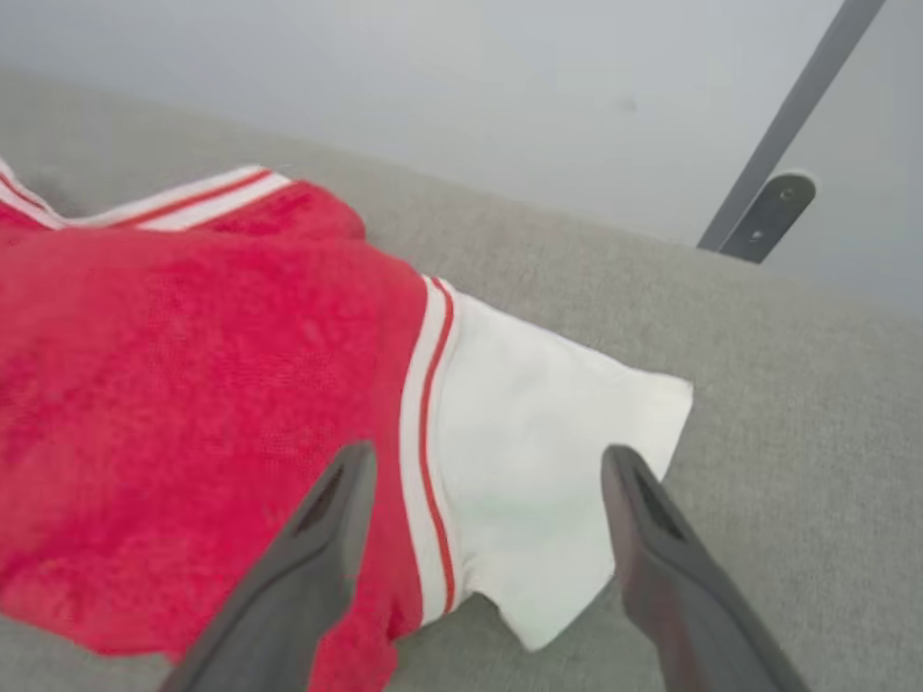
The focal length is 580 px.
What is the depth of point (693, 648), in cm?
6.8
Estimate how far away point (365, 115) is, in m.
0.51
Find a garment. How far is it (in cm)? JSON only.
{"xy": [83, 388], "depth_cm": 17.3}
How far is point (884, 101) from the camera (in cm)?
41.3
